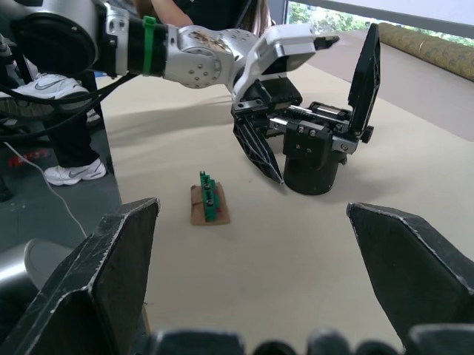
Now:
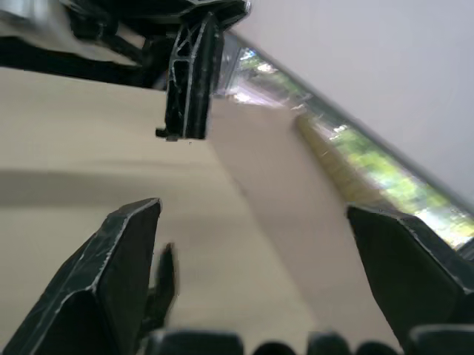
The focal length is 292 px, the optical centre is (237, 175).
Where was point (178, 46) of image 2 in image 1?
moved
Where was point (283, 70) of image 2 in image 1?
out of view
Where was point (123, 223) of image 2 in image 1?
on the gripper
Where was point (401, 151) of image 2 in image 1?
out of view
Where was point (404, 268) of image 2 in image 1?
on the gripper
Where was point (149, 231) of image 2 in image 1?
on the gripper
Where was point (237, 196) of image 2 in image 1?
hidden
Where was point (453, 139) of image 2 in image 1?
out of view
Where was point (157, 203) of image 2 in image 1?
on the gripper
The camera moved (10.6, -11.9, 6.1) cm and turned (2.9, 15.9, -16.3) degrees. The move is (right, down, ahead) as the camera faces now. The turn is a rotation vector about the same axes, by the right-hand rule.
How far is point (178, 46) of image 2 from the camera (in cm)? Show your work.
In image 1: it moved, so can't triangulate
Depth: about 13.1 cm
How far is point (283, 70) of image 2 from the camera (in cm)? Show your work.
In image 1: out of view, so can't triangulate
Depth: about 100.8 cm
